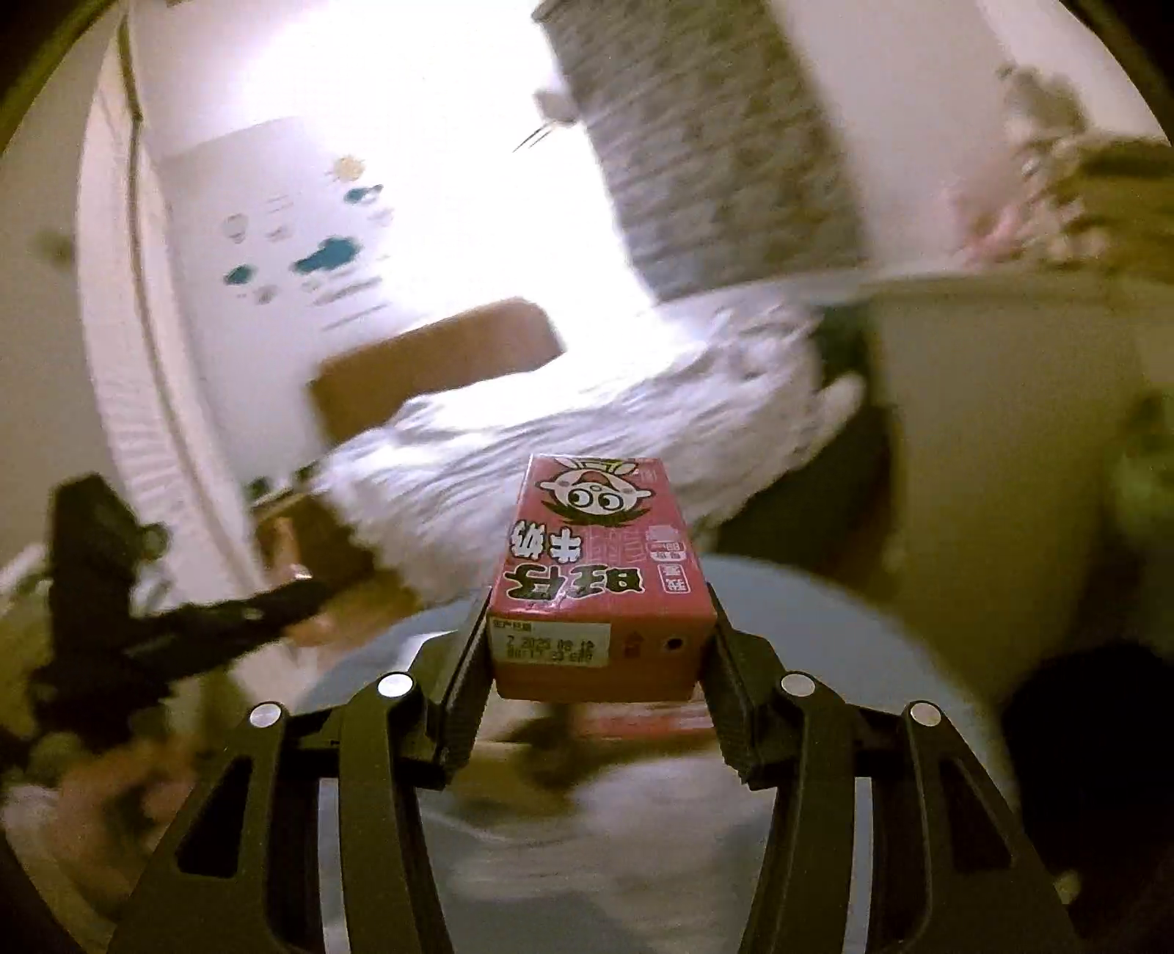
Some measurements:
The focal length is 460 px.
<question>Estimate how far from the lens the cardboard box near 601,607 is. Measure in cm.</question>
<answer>9.7 cm</answer>
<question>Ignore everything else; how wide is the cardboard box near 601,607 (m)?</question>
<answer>0.049 m</answer>
